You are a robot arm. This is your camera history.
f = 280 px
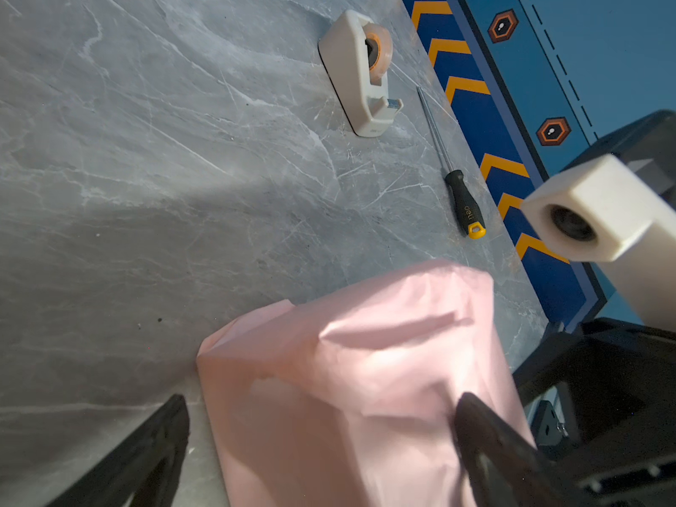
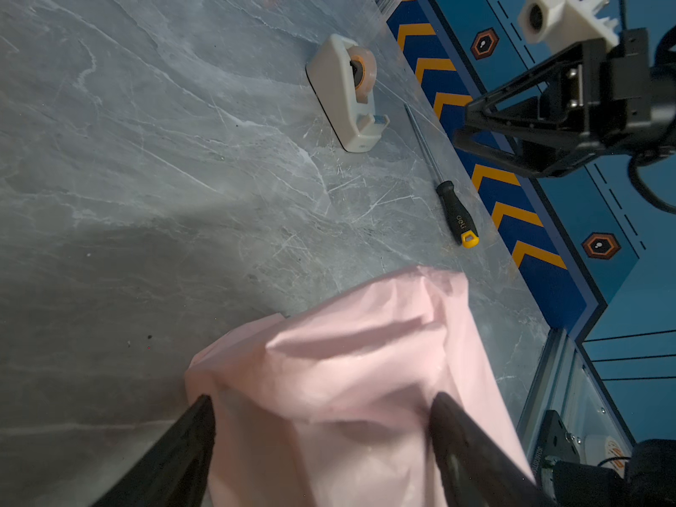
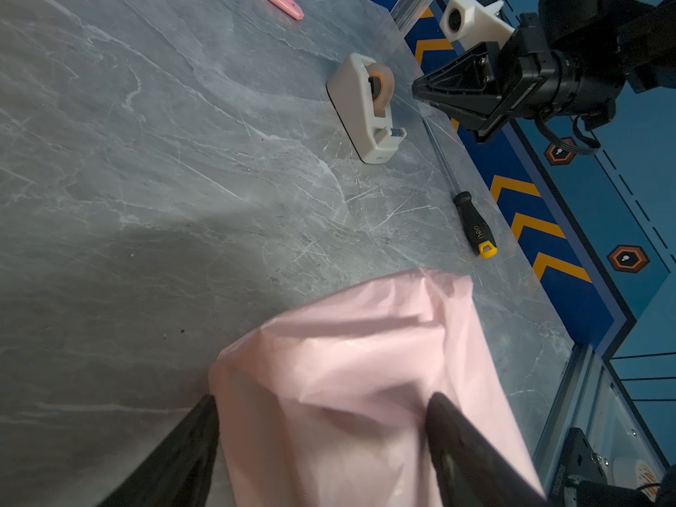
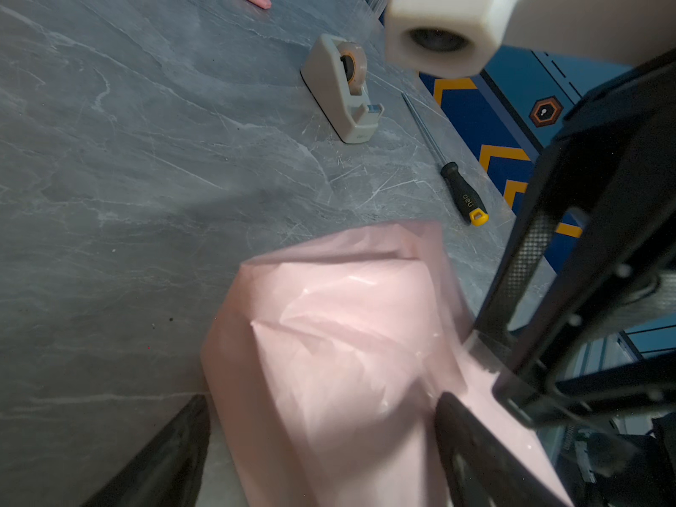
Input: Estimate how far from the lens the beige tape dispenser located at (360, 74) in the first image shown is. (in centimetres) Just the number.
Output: 30.4
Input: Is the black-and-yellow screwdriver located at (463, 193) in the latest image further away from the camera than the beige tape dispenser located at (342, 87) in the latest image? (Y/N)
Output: Y
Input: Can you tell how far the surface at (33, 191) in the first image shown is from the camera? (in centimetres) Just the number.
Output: 13.9
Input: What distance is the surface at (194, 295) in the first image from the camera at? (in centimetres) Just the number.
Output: 17.5
